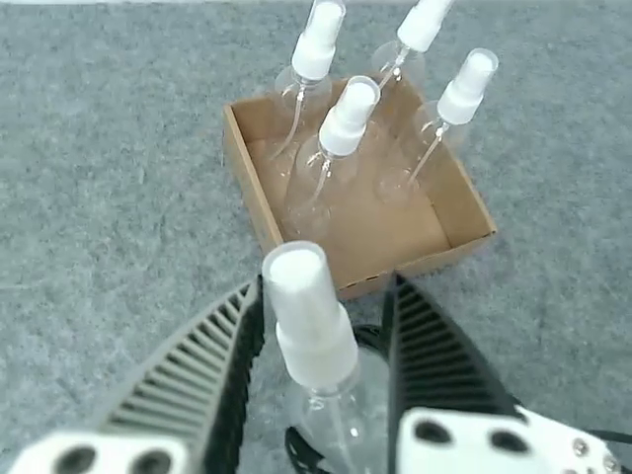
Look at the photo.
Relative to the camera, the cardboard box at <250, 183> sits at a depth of 347 mm.
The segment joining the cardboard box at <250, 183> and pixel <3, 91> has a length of 250 mm.
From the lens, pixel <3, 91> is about 397 mm away.
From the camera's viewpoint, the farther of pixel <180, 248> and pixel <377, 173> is pixel <377, 173>.
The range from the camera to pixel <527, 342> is 362 mm.
